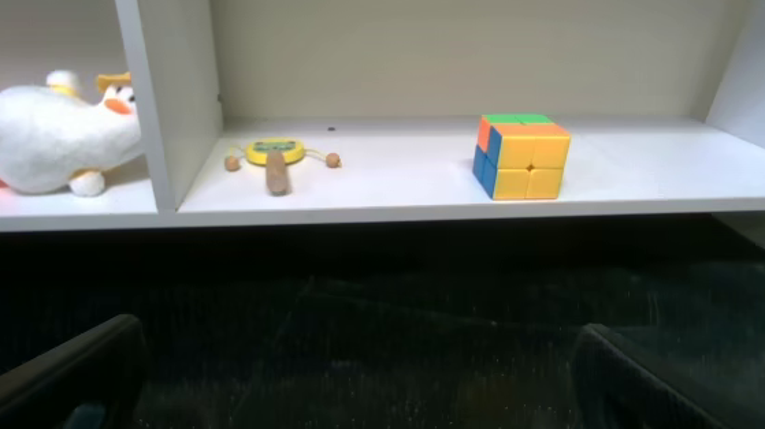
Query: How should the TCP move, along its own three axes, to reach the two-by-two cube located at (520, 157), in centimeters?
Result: right: 11.1 centimeters, then down: 5.7 centimeters, then forward: 22.1 centimeters
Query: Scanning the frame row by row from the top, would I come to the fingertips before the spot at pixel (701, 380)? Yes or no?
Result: yes
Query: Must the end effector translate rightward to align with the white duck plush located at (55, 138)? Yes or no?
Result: no
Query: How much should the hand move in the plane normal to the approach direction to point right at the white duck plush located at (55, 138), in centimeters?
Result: left: 20.9 centimeters, then down: 3.8 centimeters
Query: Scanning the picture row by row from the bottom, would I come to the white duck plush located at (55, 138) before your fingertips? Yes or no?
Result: no
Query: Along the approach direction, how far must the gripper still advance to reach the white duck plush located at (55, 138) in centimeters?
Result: ~20.4 centimeters
